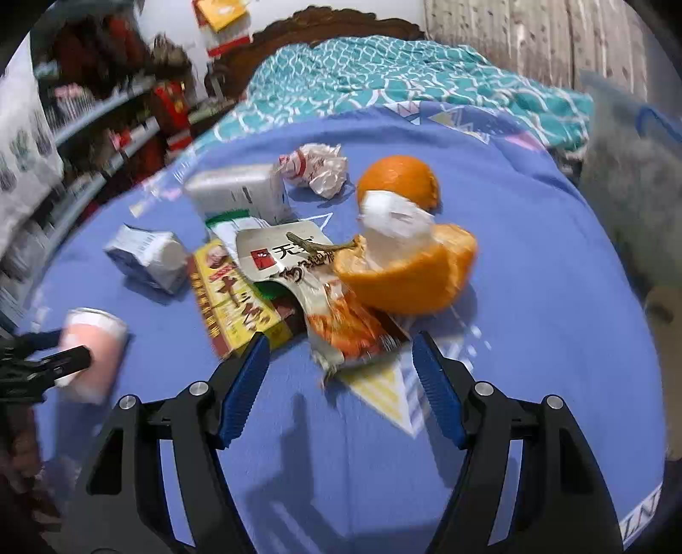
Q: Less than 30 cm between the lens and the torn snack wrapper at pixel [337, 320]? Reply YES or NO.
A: YES
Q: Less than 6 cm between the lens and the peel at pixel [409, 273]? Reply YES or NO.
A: NO
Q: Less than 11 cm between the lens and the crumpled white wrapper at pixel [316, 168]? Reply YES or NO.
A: NO
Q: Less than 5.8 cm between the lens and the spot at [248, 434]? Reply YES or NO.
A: NO
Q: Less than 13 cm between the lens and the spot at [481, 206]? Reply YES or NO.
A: NO
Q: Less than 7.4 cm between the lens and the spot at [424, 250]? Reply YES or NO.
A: NO
